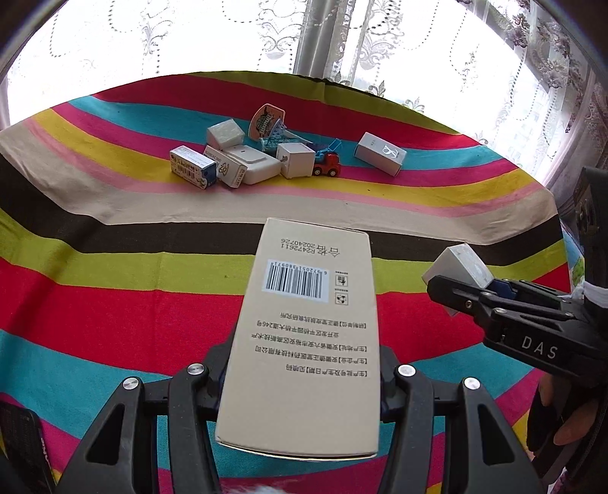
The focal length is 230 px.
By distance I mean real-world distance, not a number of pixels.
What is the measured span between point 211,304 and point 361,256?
11.8 cm

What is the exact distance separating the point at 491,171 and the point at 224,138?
19.55 inches

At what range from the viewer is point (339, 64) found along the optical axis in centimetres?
32.9

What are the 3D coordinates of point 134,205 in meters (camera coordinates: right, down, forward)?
(-0.198, -0.068, 0.223)

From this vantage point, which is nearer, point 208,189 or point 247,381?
point 247,381

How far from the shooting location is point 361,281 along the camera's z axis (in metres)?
0.093

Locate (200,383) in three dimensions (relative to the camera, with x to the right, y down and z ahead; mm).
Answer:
(-34, 41, 68)

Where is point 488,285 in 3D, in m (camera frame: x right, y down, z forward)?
(0.134, 0.017, 0.127)

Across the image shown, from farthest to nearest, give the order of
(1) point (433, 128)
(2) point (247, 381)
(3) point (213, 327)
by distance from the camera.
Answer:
(1) point (433, 128) → (3) point (213, 327) → (2) point (247, 381)

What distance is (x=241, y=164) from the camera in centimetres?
26.9

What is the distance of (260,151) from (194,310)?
247mm

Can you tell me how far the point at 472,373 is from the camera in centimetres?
15.2

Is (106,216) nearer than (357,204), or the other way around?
(106,216)

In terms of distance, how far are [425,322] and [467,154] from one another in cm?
41.5

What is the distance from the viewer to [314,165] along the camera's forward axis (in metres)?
0.320

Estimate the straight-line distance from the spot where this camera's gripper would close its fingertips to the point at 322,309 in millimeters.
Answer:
50

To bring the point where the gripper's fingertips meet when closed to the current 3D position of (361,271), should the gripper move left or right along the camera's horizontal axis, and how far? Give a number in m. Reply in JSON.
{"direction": "right", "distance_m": 0.026}

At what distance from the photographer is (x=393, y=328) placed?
0.579 ft

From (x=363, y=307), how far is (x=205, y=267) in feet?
0.474

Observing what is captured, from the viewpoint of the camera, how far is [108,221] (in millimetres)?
199

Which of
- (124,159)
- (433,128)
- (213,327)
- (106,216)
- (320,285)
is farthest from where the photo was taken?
(433,128)

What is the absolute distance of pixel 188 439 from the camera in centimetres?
4.3

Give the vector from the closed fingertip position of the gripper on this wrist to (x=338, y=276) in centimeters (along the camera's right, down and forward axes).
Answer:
(1.6, -2.9, -3.8)

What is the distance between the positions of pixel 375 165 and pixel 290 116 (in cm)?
17.0

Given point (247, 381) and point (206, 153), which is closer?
point (247, 381)

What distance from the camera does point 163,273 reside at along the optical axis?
0.570 ft

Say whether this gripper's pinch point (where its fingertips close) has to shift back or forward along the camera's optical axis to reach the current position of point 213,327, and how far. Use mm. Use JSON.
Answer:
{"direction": "forward", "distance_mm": 22}
